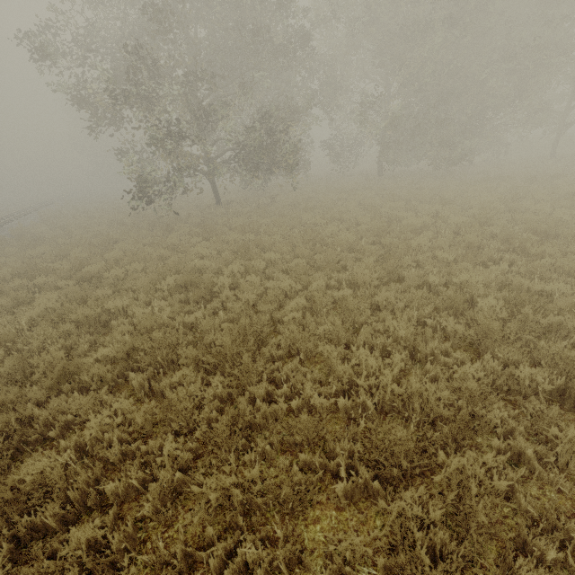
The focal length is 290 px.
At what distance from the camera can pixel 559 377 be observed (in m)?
3.67

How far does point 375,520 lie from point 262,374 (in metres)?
2.32

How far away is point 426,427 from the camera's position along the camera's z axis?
10.9ft

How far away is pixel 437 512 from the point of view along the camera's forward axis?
2.48 meters

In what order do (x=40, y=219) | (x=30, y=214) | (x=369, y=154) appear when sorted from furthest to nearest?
(x=369, y=154) > (x=30, y=214) > (x=40, y=219)

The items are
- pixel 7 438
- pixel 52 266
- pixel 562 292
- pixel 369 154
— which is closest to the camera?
pixel 7 438

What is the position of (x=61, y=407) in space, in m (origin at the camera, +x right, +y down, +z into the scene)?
(-3.40, 1.80, 4.32)

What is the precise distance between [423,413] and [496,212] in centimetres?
1080

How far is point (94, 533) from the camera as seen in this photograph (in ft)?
9.16

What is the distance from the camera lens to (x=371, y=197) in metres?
16.5

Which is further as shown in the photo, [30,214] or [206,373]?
[30,214]

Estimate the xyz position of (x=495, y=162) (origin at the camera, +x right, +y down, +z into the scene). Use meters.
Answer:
(17.36, -10.46, 24.00)

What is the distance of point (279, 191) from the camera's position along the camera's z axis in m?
22.4

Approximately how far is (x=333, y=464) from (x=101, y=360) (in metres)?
5.09

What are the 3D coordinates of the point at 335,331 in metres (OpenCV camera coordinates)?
(0.89, 0.82, 5.33)

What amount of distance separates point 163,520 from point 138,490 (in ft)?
1.72

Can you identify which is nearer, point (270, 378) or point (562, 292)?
point (270, 378)

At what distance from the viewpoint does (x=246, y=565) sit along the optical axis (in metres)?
2.64

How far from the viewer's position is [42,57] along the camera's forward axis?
1395 cm

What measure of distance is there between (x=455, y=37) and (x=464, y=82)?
12.3 ft

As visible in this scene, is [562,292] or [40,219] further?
[40,219]

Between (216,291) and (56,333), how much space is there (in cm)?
368

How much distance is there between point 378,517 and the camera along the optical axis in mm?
2906
